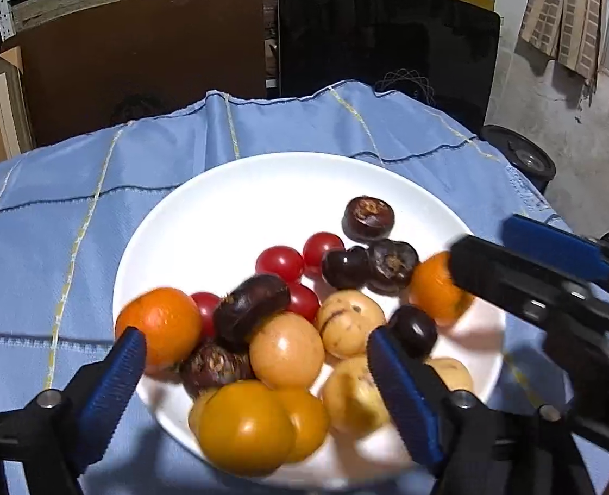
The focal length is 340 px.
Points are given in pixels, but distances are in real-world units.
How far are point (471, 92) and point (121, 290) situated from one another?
1550 mm

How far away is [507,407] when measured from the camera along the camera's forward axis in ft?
0.58

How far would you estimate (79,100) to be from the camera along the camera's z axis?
0.83 m

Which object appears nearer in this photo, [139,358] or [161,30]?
[139,358]

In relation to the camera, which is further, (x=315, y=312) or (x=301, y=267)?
(x=301, y=267)

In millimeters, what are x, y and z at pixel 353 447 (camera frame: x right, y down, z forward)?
(30, 105, 153)

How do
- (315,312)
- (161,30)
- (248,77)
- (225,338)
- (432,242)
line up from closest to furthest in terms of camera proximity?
(225,338)
(315,312)
(432,242)
(161,30)
(248,77)

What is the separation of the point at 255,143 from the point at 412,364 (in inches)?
12.33

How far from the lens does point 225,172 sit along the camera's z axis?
0.27m

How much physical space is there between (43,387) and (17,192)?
265 mm

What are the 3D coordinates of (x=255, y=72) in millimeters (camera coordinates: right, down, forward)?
(-153, -600, 1024)

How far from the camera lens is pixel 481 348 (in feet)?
0.61

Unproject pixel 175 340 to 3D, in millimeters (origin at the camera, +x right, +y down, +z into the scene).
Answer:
(-60, 44, 145)

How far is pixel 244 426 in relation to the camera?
3.95 inches

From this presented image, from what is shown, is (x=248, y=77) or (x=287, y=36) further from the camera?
(x=248, y=77)

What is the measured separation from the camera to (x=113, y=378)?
7.6 centimetres

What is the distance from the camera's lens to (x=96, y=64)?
796 millimetres

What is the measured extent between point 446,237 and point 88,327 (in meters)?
0.28

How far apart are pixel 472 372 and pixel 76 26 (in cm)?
122.3

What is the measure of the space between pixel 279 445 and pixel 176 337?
7.2 cm

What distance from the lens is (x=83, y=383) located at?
6.9cm

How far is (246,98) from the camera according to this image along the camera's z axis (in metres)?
1.07

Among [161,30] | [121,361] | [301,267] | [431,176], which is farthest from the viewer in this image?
[161,30]
